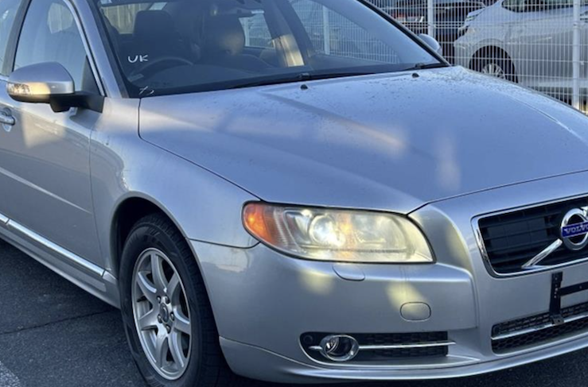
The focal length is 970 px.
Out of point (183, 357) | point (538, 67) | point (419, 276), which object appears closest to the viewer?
point (419, 276)

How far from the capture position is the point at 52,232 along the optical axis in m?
4.30

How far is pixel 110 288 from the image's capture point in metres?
3.92

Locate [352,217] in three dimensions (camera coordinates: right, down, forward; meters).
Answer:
(0.18, 0.07, 2.99)

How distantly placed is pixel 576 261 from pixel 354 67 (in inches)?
62.7

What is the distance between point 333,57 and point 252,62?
1.41 ft

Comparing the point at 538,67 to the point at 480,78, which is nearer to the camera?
the point at 480,78

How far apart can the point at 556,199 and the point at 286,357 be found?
1.00 meters

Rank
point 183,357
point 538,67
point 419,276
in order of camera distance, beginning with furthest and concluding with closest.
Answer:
point 538,67 → point 183,357 → point 419,276

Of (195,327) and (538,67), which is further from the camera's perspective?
(538,67)

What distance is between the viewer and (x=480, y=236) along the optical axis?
296 centimetres

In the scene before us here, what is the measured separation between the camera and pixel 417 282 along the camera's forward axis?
2.94 m

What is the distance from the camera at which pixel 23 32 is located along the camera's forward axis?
479 cm

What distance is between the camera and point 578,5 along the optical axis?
8.69 metres

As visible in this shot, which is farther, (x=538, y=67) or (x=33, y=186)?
(x=538, y=67)

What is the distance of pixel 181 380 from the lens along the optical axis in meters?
3.45

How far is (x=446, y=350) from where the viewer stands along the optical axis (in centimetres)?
306

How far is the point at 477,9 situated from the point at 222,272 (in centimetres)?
727

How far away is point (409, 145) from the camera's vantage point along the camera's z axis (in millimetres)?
3279

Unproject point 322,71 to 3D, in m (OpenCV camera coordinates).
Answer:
(0.13, -0.54, 4.27)

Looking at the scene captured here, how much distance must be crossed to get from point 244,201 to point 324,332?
483 millimetres

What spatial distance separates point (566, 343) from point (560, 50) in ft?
20.4

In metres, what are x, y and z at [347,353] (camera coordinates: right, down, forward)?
(0.17, 0.51, 3.08)
